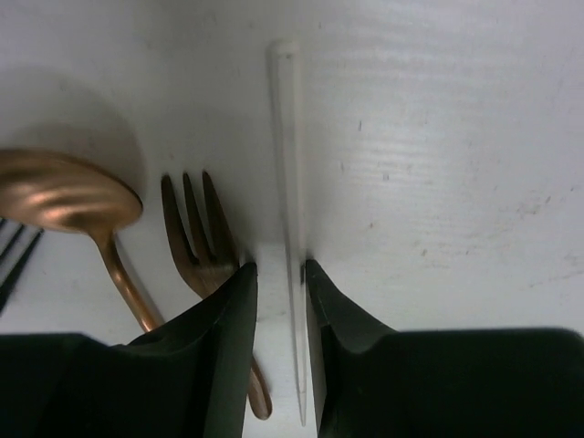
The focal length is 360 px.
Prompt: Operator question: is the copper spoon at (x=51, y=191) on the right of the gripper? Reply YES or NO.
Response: NO.

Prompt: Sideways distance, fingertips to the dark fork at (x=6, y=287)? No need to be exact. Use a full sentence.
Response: Laterally, the dark fork at (x=6, y=287) lies away from the gripper tips by 11cm left.

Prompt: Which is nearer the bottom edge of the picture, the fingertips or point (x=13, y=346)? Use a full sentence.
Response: Point (x=13, y=346) is nearer the bottom of the picture than the fingertips.

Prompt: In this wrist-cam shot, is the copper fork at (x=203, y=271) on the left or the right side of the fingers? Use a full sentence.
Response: Aligning the TCP with the copper fork at (x=203, y=271) requires a shift to the left.

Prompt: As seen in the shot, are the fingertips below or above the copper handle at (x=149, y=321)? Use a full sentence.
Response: In the shot, the fingertips are above the copper handle at (x=149, y=321).

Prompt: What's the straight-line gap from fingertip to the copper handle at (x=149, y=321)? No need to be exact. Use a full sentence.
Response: Right now, the copper handle at (x=149, y=321) is 7cm from the gripper tips.

